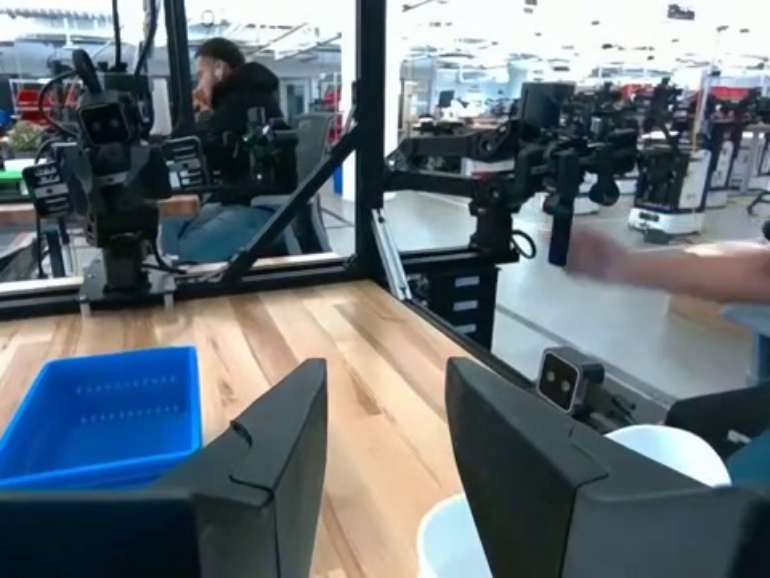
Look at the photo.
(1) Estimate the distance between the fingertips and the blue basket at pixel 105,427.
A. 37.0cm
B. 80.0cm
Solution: A
